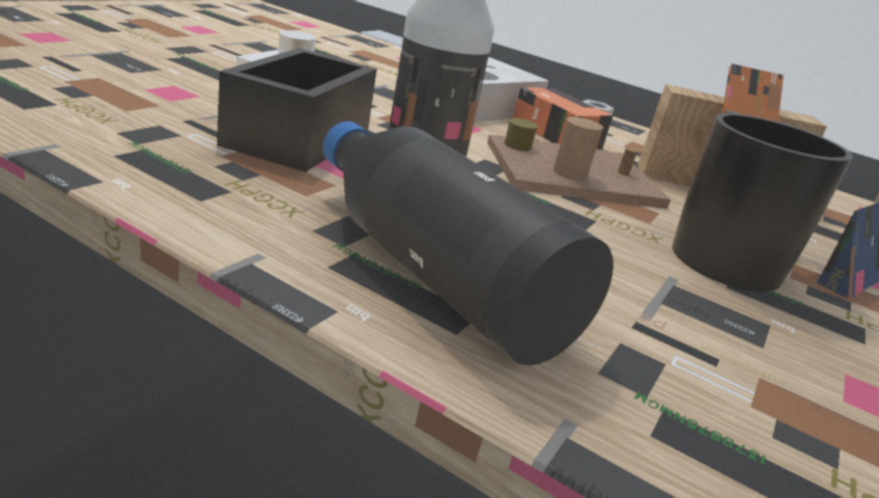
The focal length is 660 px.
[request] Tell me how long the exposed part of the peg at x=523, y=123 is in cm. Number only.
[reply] 2.1
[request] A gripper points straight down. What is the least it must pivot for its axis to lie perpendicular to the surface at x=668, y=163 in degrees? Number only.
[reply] 90
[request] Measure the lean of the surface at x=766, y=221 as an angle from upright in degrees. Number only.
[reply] 2
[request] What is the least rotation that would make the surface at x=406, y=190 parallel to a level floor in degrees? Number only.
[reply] 57
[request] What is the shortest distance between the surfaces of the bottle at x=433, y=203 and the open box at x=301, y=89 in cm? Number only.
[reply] 3.3
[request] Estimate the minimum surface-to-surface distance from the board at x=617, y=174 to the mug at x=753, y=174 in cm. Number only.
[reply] 4.7
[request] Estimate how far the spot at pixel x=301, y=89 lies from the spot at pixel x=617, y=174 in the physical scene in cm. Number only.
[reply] 27.2
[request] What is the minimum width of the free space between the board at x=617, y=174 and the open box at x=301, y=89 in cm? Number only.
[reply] 10.8
